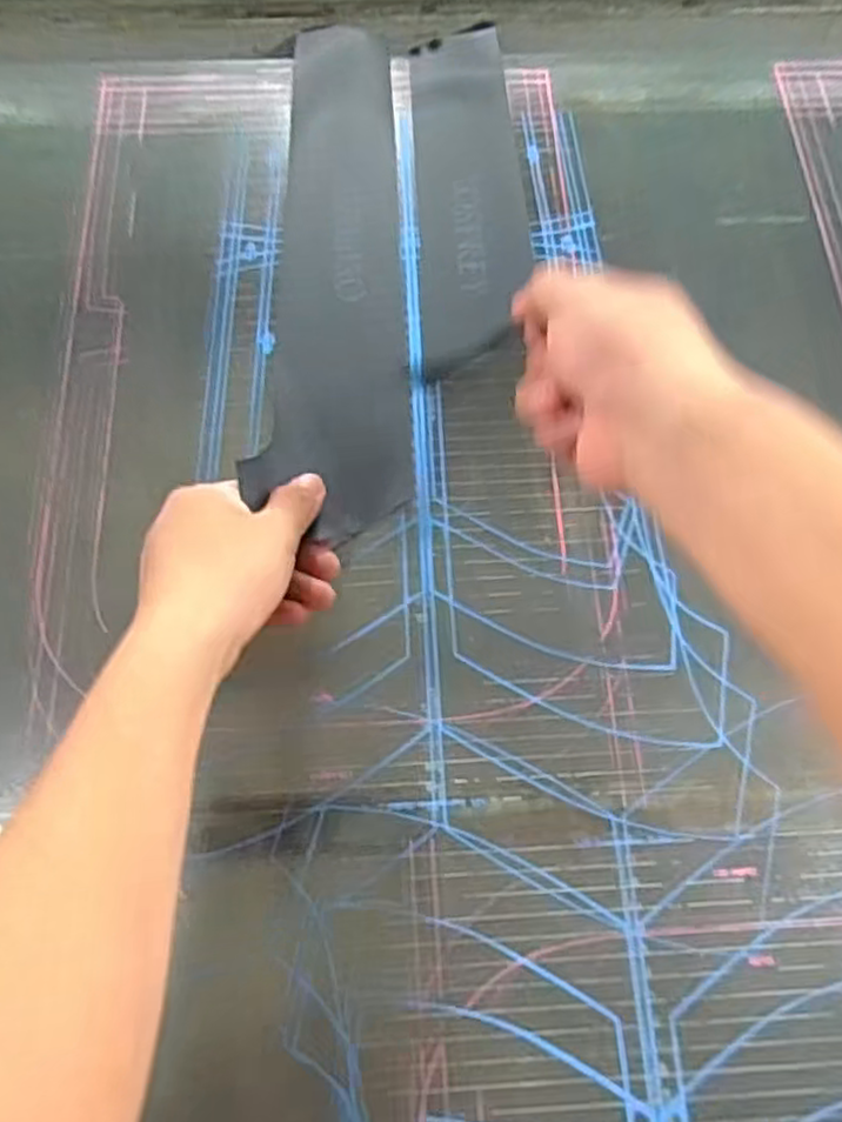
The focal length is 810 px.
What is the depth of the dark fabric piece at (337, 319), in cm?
51.4
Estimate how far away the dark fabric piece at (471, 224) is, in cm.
55.2
